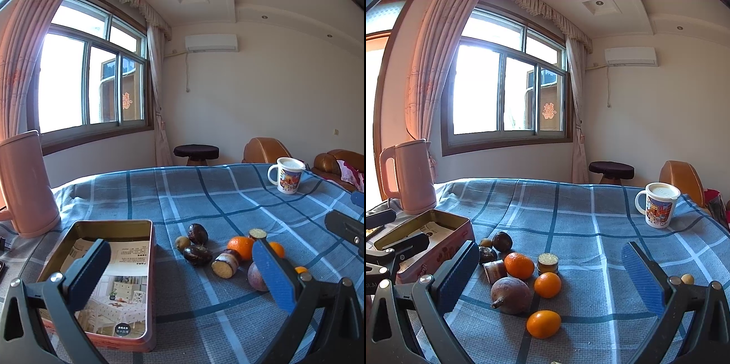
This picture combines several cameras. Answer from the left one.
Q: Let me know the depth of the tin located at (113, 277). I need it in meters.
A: 0.210 meters
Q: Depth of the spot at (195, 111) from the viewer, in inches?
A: 98.0 inches
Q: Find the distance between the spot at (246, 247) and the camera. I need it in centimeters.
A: 22.3 centimeters
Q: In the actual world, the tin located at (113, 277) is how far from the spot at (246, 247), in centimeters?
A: 20.1 centimeters
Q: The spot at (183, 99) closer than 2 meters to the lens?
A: No
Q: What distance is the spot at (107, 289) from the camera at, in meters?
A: 0.187 meters
